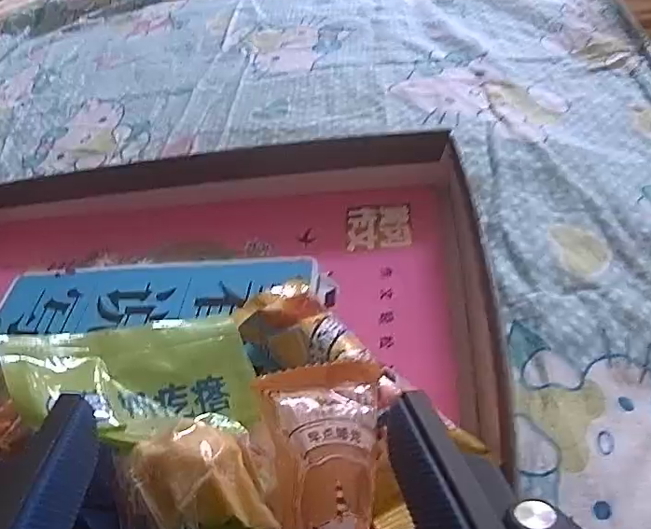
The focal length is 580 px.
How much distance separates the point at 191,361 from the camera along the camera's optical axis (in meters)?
0.172

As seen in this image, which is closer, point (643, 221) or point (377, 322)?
point (377, 322)

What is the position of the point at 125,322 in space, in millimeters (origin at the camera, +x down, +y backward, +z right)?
(26, -245, -89)

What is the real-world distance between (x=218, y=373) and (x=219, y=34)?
402 mm

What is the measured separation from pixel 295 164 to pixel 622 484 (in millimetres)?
211

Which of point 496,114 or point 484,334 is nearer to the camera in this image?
point 484,334

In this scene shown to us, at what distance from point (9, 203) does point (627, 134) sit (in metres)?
0.380

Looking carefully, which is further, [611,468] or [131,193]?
[131,193]

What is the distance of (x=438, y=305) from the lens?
0.230 m

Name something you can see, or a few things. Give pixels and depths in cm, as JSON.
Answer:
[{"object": "orange packet", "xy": [328, 512], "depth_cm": 13.6}]

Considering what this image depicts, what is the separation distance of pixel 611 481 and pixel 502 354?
0.201 feet

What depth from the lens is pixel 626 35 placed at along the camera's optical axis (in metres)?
0.394

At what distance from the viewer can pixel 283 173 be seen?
0.961 feet

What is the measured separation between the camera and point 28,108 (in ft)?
1.487

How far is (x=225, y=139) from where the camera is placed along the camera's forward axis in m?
0.355

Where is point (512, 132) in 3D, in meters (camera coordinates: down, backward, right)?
(-0.076, -0.317, 0.111)

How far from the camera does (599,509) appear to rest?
0.520 ft

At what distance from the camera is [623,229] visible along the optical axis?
0.249 m
